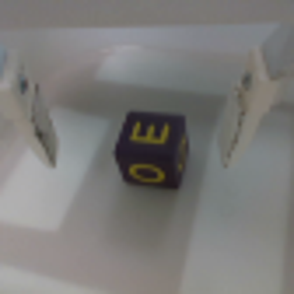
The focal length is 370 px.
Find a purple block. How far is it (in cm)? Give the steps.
Pixel: (148, 152)
Edge pixels: (152, 113), (152, 183)
Apparent span = 183 - 113 = 70 px
Real span: about 4.1 cm
Distance from the camera = focal length * real span / apparent span = 370 * 4.1 / 70 = 21.7 cm
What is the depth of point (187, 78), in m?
0.28
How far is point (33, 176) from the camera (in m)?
0.24
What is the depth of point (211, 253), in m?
0.20
